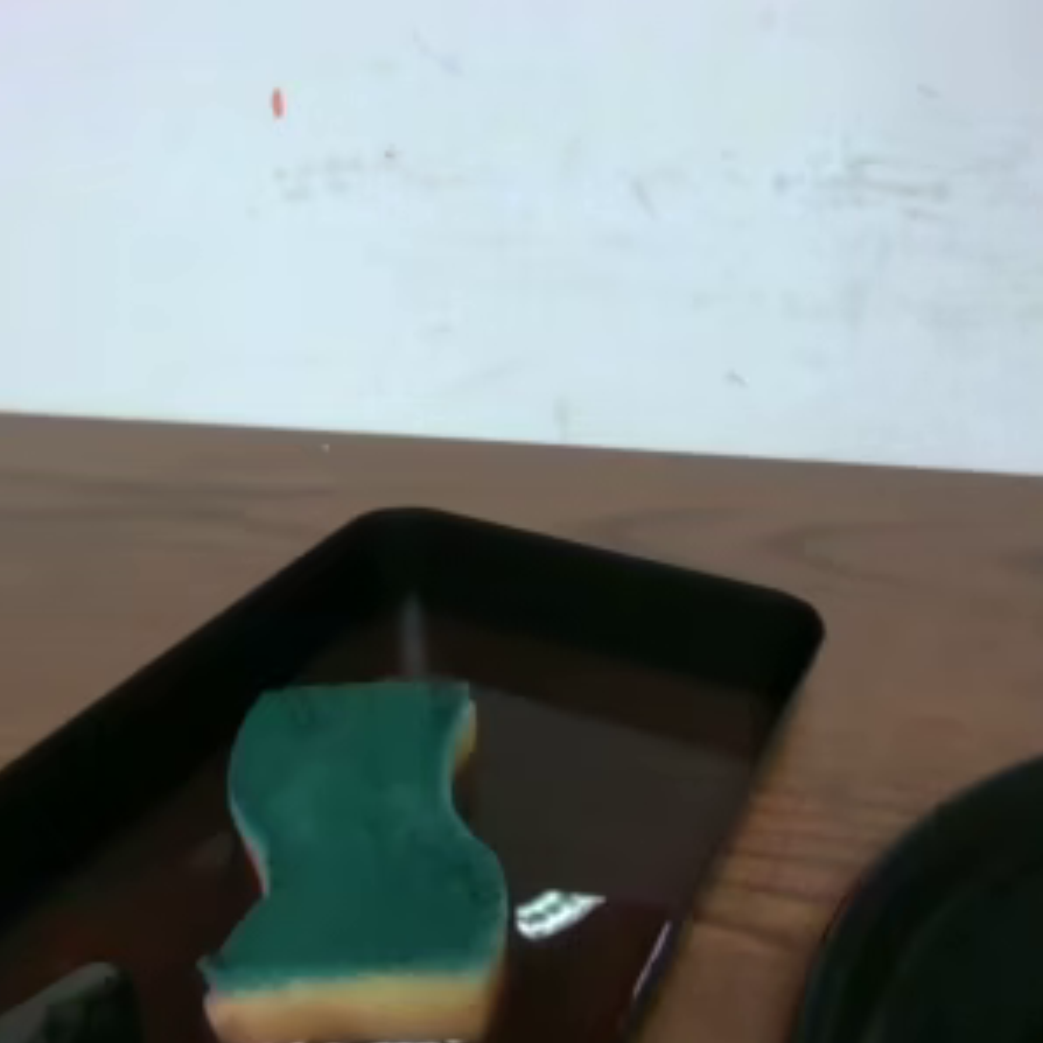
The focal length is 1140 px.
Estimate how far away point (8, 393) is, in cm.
62.1
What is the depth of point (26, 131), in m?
0.544
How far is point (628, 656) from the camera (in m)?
0.432
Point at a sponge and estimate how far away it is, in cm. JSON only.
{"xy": [358, 960], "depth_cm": 27.0}
